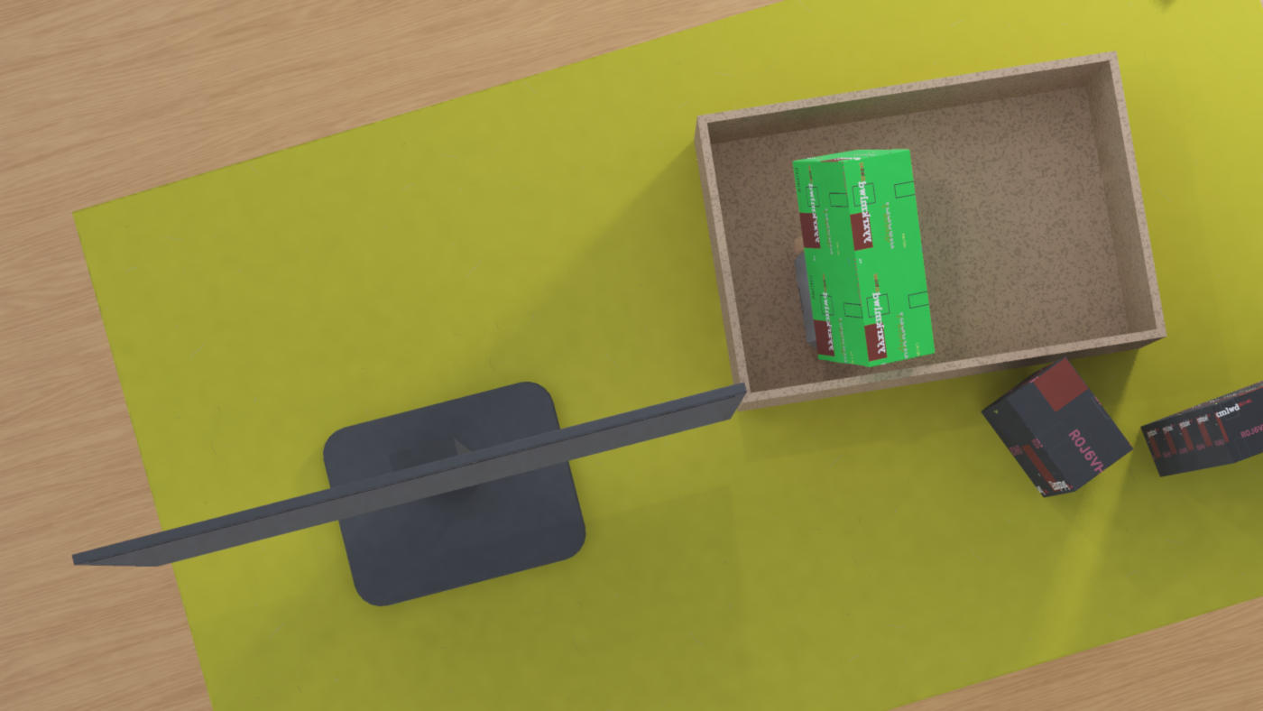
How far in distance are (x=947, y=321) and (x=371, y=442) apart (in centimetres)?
54.9

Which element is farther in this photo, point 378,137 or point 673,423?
point 378,137

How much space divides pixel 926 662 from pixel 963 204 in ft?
1.407

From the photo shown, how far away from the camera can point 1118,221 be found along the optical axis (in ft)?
7.464

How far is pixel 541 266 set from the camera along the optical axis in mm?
2312

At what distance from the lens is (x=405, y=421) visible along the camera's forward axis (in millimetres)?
2289

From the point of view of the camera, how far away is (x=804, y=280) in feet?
7.400

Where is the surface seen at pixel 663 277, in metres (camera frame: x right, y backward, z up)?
(0.030, -2.311, 0.073)

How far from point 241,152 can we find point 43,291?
0.955 ft

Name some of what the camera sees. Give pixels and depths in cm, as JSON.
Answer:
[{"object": "box", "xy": [1056, 429], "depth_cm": 213.3}]

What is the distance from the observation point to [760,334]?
2.303m

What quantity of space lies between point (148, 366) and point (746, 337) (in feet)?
1.836

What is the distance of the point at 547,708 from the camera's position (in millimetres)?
2276

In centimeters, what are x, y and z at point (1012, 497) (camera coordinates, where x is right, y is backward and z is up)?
(35.4, -229.2, -13.2)

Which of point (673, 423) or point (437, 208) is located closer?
point (673, 423)

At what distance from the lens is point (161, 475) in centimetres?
229.5

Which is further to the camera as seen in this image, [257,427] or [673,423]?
[257,427]

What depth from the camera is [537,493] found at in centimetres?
228.3
